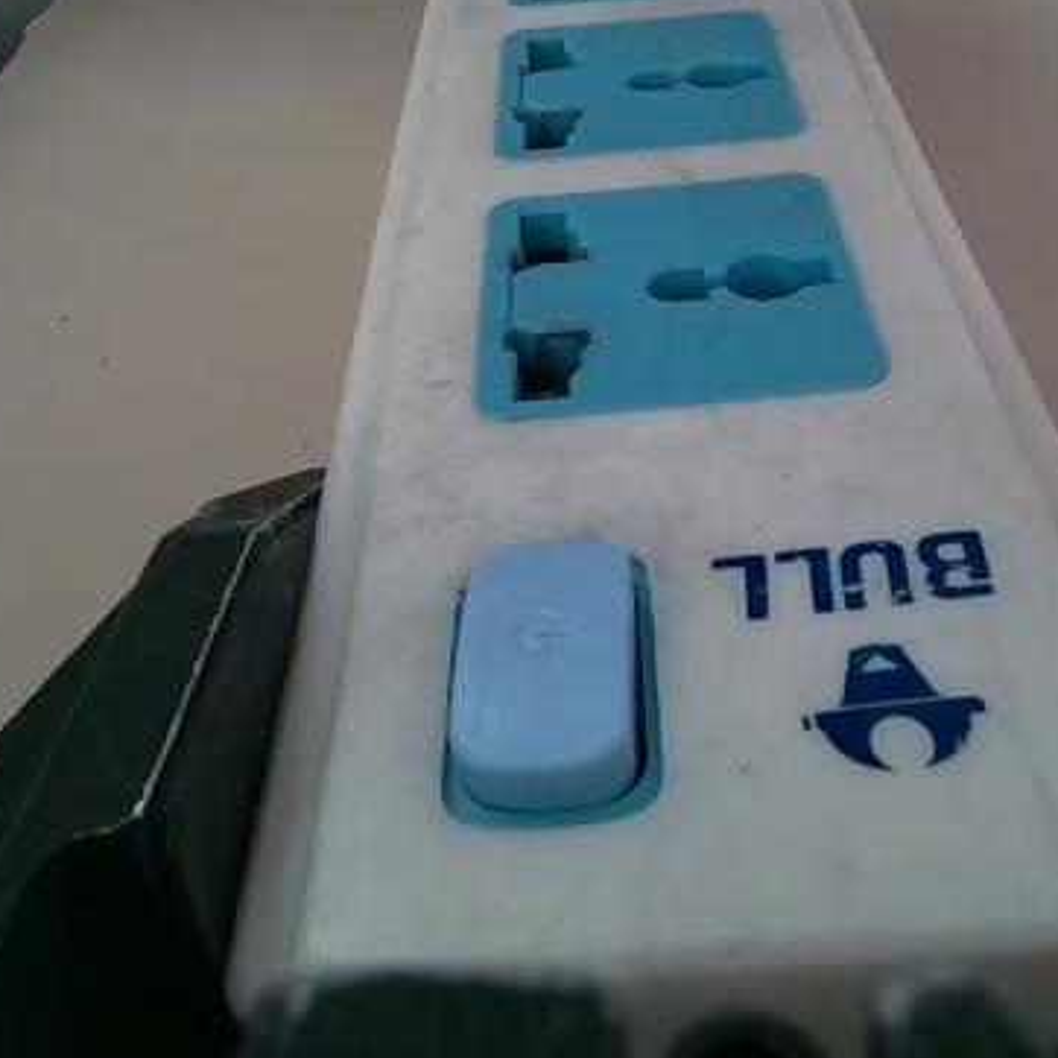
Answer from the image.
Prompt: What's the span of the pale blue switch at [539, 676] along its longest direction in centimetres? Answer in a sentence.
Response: That's around 1.6 cm.

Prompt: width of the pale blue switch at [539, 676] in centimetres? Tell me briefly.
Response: Best guess: 1.0 cm.

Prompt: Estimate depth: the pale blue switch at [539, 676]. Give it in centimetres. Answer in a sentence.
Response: I'd say 6.6 cm.

